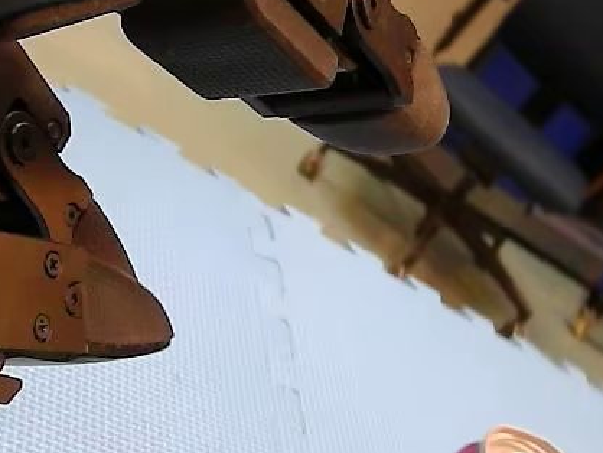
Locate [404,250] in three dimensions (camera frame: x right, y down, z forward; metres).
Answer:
(0.232, 0.053, 2.196)

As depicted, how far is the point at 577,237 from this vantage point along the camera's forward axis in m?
2.841

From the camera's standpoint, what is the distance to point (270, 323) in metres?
0.534

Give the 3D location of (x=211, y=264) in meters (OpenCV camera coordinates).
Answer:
(-0.050, 0.021, 0.544)

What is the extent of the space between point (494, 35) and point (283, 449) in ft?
6.619

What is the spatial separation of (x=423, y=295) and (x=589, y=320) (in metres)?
2.004

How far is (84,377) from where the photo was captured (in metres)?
0.400

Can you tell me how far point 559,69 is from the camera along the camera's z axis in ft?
7.282

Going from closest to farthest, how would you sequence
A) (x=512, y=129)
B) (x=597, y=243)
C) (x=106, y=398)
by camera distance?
(x=106, y=398) → (x=512, y=129) → (x=597, y=243)

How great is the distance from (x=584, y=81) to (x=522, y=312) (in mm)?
564

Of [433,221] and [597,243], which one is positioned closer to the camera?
[433,221]

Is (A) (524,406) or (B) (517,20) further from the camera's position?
(B) (517,20)

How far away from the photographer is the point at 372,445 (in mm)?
504

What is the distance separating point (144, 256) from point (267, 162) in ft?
5.202

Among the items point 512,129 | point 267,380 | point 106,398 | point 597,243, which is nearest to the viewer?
point 106,398

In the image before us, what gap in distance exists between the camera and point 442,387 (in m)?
0.606

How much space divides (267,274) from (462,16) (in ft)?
5.653

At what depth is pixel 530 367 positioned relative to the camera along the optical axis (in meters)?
0.733

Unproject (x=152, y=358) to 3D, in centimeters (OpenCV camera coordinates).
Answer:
(-6.8, 6.0, 44.0)

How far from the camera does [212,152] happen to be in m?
1.938

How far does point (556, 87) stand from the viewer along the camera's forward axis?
2271mm

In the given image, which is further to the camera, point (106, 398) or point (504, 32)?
point (504, 32)

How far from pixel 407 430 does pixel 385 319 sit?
0.108m
